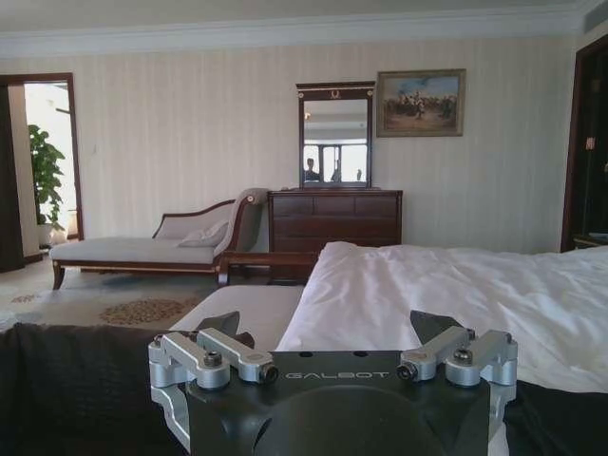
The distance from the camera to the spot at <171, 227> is 3.74 m.
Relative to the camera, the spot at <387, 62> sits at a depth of 3.49 m.
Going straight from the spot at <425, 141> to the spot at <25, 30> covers 4.08 m.
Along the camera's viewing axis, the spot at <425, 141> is 3.55 m out.
